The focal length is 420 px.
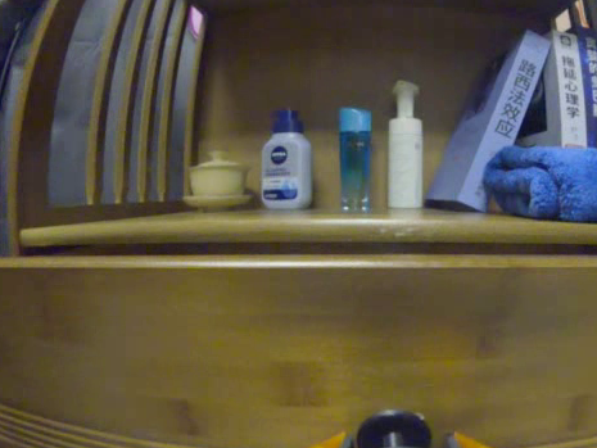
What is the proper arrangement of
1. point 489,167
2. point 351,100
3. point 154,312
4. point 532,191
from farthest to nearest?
point 351,100 > point 489,167 > point 532,191 > point 154,312

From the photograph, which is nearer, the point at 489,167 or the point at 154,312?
the point at 154,312

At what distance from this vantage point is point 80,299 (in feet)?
0.510

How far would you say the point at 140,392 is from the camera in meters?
0.151

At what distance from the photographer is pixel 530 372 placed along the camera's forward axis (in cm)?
12.5

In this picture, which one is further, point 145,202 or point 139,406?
point 145,202

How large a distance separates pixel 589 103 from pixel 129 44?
0.522m

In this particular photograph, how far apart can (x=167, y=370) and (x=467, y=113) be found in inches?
19.42

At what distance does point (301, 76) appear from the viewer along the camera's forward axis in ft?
1.911

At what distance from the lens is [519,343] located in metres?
0.126

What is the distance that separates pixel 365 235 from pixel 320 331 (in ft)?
0.308

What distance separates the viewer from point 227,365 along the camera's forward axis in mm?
144

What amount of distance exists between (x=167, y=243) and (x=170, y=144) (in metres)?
0.334

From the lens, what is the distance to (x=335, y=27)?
572mm

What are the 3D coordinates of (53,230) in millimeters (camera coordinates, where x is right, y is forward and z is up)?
(-182, 271, 2)

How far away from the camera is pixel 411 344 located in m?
0.133

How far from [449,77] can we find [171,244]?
19.33 inches

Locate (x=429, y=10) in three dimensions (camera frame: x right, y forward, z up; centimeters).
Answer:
(17.1, 54.8, 38.3)

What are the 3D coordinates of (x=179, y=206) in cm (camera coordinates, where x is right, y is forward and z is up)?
(-15.3, 52.2, 2.9)

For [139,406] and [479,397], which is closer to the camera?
[479,397]

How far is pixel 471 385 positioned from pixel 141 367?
0.127m

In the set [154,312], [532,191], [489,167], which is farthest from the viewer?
[489,167]

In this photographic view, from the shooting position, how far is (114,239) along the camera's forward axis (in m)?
0.247
